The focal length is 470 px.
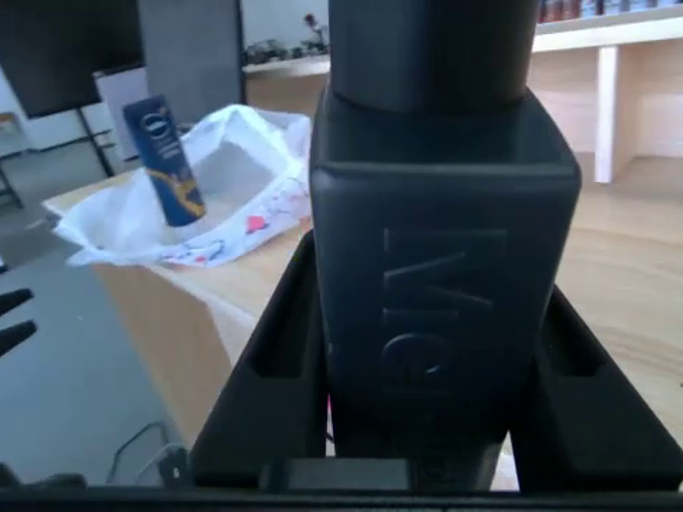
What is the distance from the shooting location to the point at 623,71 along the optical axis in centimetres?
49.9

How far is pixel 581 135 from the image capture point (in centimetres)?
62.2

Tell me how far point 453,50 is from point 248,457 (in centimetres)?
6.2

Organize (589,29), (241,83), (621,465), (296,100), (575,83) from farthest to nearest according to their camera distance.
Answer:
1. (296,100)
2. (241,83)
3. (575,83)
4. (589,29)
5. (621,465)

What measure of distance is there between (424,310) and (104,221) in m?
0.694

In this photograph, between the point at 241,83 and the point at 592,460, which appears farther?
the point at 241,83

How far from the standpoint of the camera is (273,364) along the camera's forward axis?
0.280 ft

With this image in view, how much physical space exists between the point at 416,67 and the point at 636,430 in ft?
0.202

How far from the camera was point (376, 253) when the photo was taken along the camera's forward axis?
6.3cm

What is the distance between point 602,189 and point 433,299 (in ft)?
1.797

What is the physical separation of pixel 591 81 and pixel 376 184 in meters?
0.643

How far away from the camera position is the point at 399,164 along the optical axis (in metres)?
0.057

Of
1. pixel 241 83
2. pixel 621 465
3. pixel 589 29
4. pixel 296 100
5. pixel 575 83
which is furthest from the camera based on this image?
pixel 296 100

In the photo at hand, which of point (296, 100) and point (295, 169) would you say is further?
point (296, 100)

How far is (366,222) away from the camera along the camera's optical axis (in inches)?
2.36

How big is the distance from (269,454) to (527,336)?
0.137 ft

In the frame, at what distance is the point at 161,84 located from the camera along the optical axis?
1.174m

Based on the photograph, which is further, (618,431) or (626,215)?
(626,215)

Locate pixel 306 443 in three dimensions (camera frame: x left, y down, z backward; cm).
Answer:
(0.5, 2.7, -6.9)

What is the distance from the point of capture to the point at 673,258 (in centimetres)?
38.2

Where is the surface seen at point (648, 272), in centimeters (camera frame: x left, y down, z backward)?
(-26.1, 1.4, -37.6)

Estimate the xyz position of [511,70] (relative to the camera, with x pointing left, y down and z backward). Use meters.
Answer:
(-0.023, -0.026, -0.062)

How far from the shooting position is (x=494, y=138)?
61 mm
